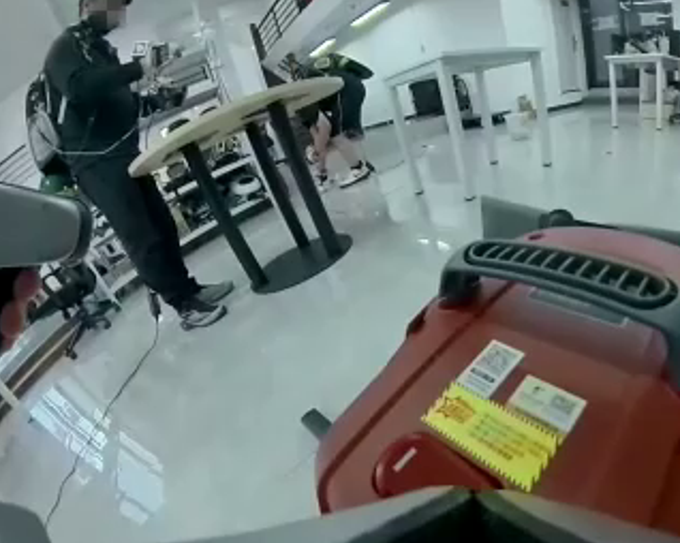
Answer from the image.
What is the distance between the camera and the raised red button @ (x=400, y=456)?
[A] 12.2 centimeters
[B] 20.4 centimeters

A

I want to know how far the spot at pixel (x=625, y=246) is from the camera.
[A] 30.9 centimeters
[B] 62.7 centimeters
[C] 15.2 centimeters
[D] 127.1 centimeters

C

Could you tell me how far apart the spot at pixel (x=450, y=114) and the spot at pixel (x=505, y=272) really are?
[A] 41.0 centimeters
[B] 165.1 centimeters
[C] 82.3 centimeters

B

